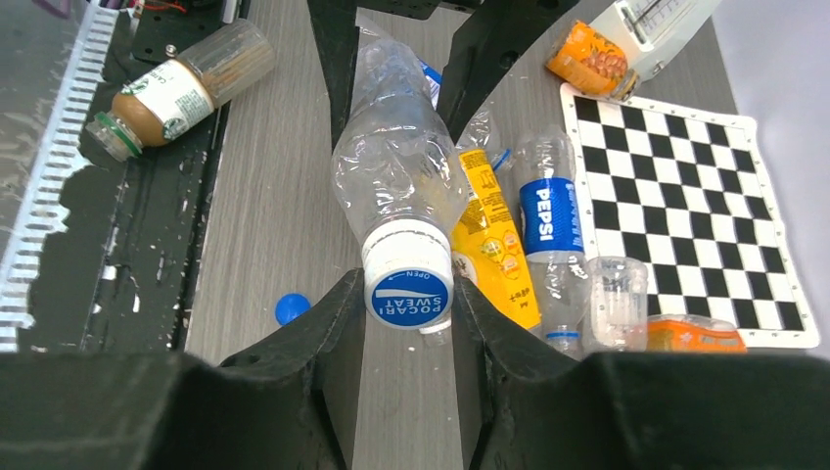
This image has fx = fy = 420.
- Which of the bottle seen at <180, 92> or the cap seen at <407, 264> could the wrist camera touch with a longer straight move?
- The bottle.
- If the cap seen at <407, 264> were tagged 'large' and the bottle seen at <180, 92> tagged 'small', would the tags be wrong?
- Yes.
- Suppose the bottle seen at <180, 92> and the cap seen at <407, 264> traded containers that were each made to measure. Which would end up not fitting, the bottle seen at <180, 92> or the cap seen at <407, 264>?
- The bottle.
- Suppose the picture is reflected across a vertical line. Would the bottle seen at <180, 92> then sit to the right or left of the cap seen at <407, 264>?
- Right.
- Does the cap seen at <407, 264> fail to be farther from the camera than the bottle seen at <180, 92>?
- Yes.
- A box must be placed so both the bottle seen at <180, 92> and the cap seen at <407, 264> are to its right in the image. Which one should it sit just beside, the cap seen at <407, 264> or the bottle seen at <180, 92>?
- The bottle.
